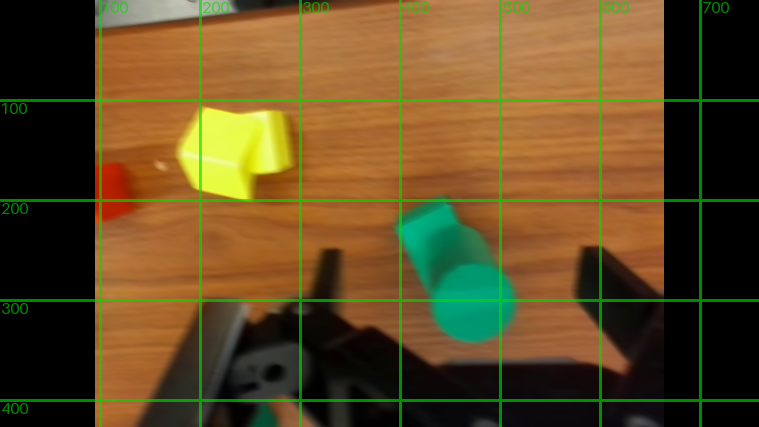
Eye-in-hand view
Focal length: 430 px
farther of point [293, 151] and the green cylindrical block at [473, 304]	point [293, 151]
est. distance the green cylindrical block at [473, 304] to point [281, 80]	15.5 cm
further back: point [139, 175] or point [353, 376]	point [139, 175]
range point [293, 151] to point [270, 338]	14.8 cm
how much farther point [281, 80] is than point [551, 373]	14.5 cm
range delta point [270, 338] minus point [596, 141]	-11.4 cm
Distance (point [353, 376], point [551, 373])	4.2 cm
